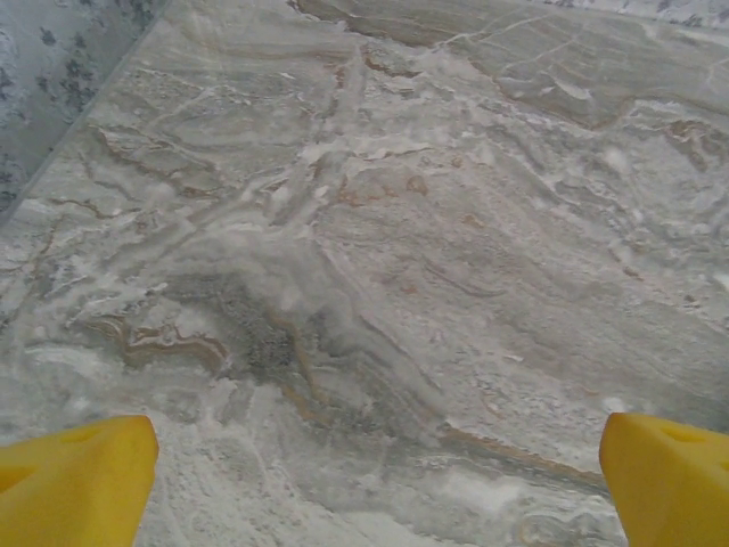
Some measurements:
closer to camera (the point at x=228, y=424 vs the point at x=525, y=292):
The point at x=228, y=424.
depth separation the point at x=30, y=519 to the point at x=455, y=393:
16 cm.
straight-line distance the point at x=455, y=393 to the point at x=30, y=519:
19 cm.
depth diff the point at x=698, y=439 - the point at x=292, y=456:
-13 cm.
